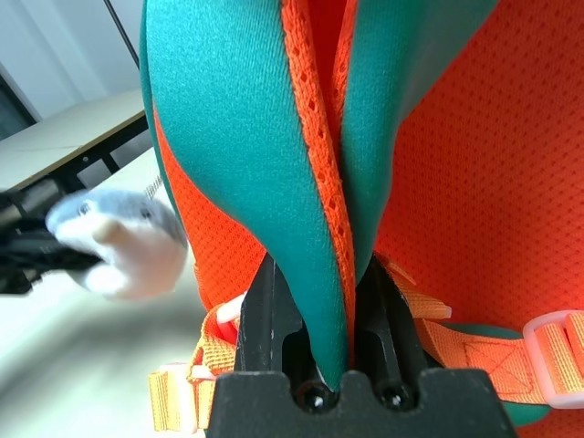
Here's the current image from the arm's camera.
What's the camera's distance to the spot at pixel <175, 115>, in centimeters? Depth: 7.5 centimeters.
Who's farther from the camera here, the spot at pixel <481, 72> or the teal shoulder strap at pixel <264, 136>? Looks like the spot at pixel <481, 72>.
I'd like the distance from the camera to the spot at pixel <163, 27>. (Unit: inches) It's about 2.8 inches away.
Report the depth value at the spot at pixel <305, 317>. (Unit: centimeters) Roughly 7.9 centimeters.
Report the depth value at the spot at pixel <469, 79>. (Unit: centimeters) 10.5 centimeters.
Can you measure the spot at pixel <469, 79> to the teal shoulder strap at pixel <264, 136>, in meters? That's roughly 0.074 meters.
